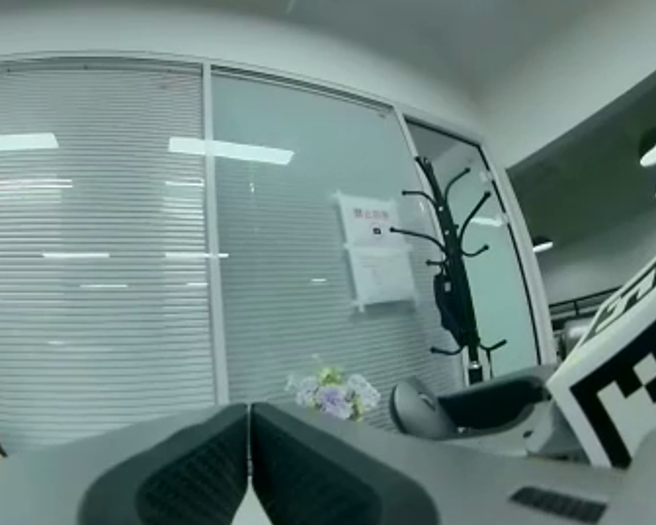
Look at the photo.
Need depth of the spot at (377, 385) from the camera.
Around 105 centimeters
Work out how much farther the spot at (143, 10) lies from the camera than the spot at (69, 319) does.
Around 37 centimeters
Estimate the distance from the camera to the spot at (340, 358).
Around 100 centimeters
